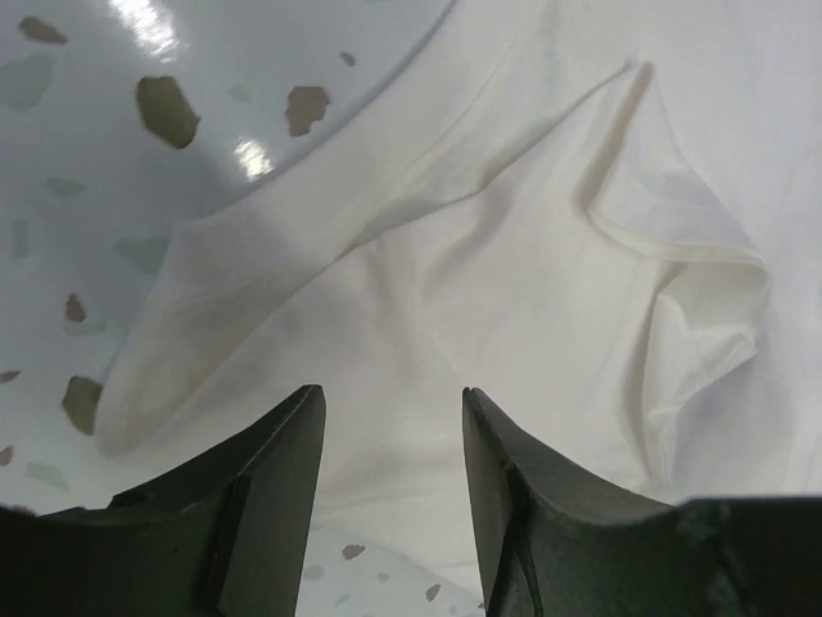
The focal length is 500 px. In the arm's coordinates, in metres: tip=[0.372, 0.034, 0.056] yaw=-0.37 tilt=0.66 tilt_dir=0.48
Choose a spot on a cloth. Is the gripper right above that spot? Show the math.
Cloth: at (509, 232)
Where the gripper would land: (344, 344)
Error right in the image ≈ 0.069 m
Error up in the image ≈ 0.035 m
Image right, in the arm's axes = (cos(yaw), sin(yaw)) = (cos(-0.37), sin(-0.37)) = (0.932, -0.362)
Image up, in the arm's axes = (-sin(yaw), cos(yaw)) = (0.362, 0.932)
Move = error right · image right + error up · image up = 0.069 · (0.932, -0.362) + 0.035 · (0.362, 0.932) = (0.077, 0.008) m
Target = tip + move = (0.372, 0.034) + (0.077, 0.008) = (0.449, 0.042) m
Length of the move = √(0.077² + 0.008²) = 0.077 m
Lined up (within 0.02 m)? 0.077 ≥ 0.02, so no
